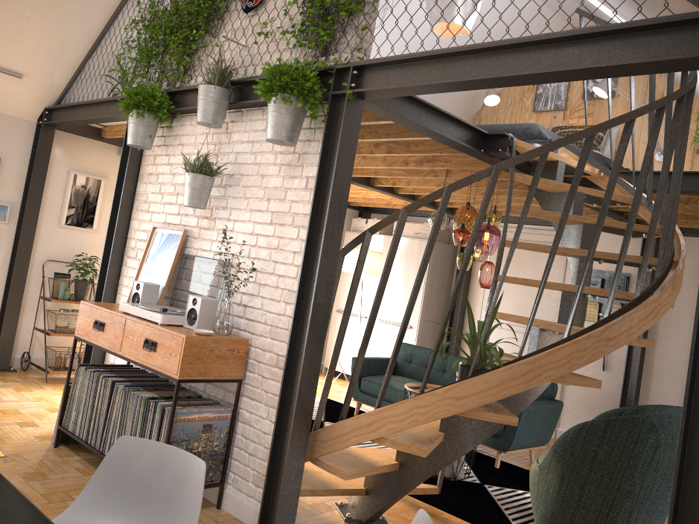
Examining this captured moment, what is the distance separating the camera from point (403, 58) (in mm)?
3163

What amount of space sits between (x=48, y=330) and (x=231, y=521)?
11.6ft

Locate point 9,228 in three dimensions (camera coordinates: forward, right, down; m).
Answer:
(6.23, -3.23, -0.32)

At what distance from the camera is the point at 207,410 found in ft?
12.0

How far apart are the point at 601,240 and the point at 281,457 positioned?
5.13 meters

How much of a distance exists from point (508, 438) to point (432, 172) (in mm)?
2354

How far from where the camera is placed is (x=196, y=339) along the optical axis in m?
3.52

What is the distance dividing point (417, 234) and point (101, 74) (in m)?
4.21

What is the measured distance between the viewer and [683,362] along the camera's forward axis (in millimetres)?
6629

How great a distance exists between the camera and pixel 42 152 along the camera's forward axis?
620 cm

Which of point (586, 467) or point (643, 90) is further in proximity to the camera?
point (643, 90)

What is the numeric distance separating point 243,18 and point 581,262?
2.67 m

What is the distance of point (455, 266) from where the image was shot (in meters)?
8.59

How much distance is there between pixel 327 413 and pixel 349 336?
7.48ft

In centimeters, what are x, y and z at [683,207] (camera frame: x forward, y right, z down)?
(555, 281, -46)

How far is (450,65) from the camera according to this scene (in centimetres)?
303

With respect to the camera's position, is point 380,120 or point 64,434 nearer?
point 380,120

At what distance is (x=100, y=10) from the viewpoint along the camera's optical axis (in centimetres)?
550

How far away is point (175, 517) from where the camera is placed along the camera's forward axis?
1787 mm

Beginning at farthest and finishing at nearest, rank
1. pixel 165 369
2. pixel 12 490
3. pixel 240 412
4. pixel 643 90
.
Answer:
pixel 643 90 → pixel 240 412 → pixel 165 369 → pixel 12 490

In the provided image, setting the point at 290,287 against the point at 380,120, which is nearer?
the point at 290,287

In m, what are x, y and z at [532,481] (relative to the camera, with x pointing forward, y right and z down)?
(4.17, 1.14, 1.36)

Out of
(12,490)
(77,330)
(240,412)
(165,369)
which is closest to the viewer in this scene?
(12,490)
